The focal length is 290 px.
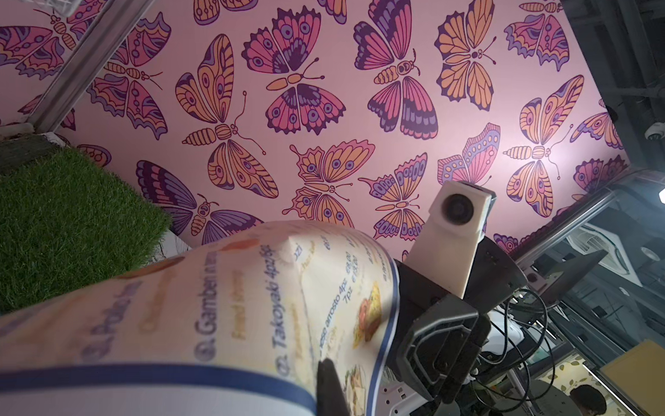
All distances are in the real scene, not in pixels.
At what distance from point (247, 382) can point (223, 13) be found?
655 millimetres

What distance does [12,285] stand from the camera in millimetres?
315

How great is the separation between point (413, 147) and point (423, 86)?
12.7 cm

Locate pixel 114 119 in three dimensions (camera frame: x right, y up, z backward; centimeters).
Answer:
(-46.2, 17.5, -58.8)

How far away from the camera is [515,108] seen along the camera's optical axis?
706 millimetres

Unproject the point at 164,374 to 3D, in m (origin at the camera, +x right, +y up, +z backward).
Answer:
(-0.032, -0.030, -0.054)

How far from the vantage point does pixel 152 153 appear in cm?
62.0

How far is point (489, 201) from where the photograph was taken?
0.713 feet

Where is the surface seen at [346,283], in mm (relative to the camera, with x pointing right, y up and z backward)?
(5, -27, -112)

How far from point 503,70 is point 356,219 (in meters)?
0.459

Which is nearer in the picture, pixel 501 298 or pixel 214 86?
pixel 501 298

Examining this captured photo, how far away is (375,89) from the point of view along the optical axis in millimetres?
641

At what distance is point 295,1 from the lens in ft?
1.843

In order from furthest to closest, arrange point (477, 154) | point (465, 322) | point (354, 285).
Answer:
point (477, 154)
point (465, 322)
point (354, 285)

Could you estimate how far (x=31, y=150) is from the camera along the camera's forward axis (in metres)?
0.465

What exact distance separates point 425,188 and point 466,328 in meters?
0.565

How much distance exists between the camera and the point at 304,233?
10.5 centimetres

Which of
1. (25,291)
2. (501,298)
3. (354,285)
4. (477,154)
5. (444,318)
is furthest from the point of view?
(477,154)

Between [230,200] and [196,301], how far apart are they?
0.647 metres

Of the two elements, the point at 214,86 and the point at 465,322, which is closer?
the point at 465,322

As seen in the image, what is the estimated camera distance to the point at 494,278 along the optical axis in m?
0.278

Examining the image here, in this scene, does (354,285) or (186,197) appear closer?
(354,285)

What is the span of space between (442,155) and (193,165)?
23.19 inches
